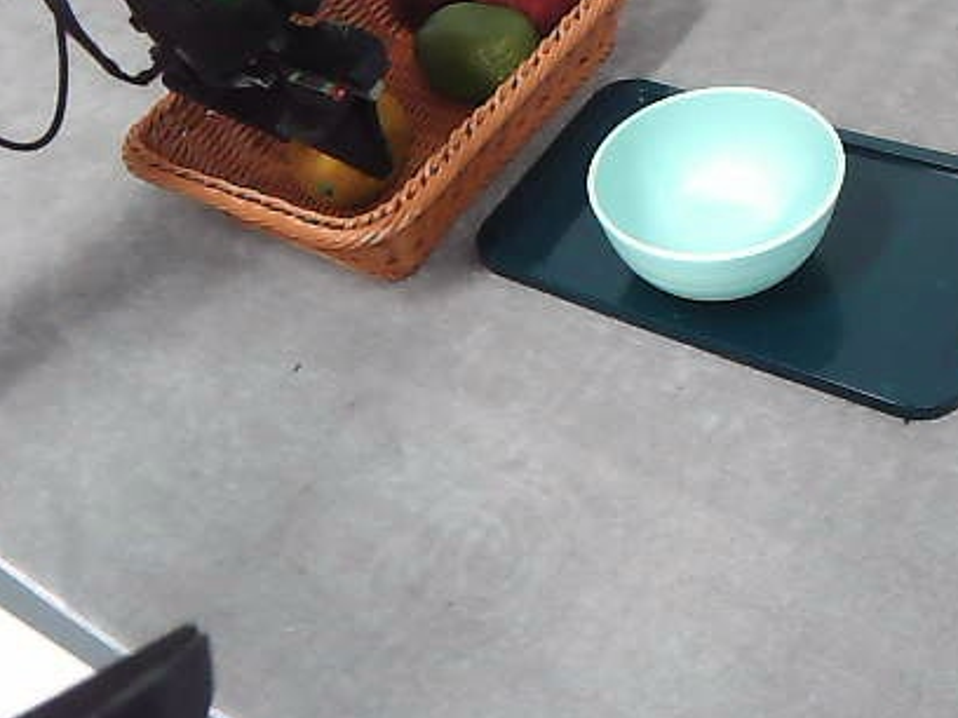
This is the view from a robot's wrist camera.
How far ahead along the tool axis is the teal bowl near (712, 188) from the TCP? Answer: ~444 mm
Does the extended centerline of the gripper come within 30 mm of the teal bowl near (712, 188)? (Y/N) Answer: N
